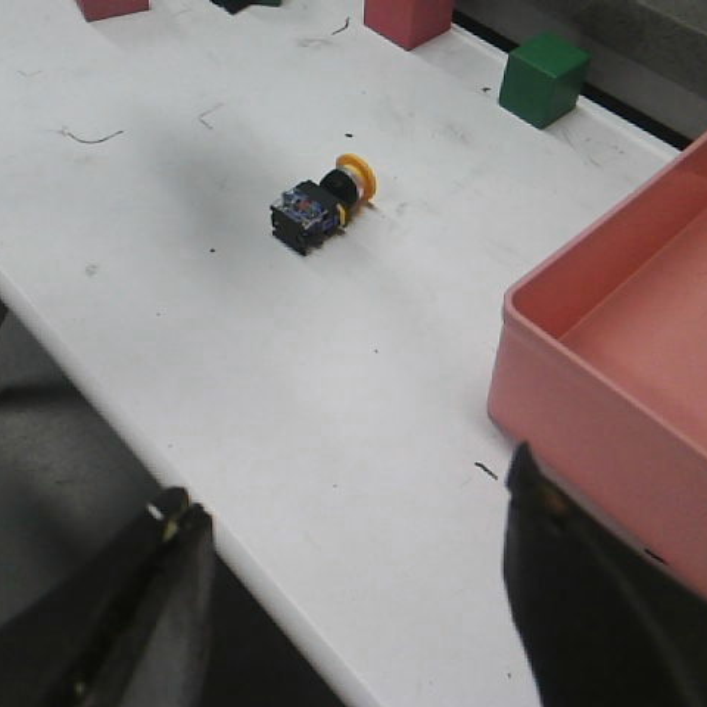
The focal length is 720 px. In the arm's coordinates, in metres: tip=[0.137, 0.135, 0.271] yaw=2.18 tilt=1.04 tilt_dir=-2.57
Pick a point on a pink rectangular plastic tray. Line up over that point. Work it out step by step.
Pink rectangular plastic tray: pixel (654, 379)
Spot straight below the gripper: below the picture
Gap right in the picture ≈ 0.202 m
Gap up in the picture ≈ 0.214 m
Picture right, in the arm's axes = (cos(yaw), sin(yaw)) = (cos(2.18), sin(2.18)) = (-0.572, 0.820)
Picture up, in the arm's axes = (-sin(yaw), cos(yaw)) = (-0.820, -0.572)
Move = gap right × picture right + gap up × picture up = 0.202 × (-0.572, 0.820) + 0.214 × (-0.820, -0.572) = (-0.291, 0.043) m
Target = tip + move = (0.137, 0.135) + (-0.291, 0.043) = (-0.154, 0.178) m
Distance to move = √((-0.291)² + 0.043²) = 0.294 m
Lined up before moving (within 0.02 m)? 0.294 ≥ 0.02, so no
